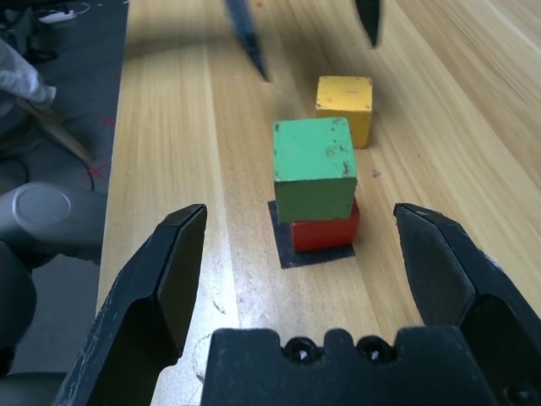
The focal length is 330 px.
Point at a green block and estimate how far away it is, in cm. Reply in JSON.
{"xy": [314, 156], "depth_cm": 16.3}
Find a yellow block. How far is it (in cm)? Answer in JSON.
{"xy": [344, 96], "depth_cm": 24.1}
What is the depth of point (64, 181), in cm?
125.7
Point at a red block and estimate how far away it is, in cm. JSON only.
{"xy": [310, 236], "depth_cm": 20.1}
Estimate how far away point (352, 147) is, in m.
0.16
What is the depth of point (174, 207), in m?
0.25
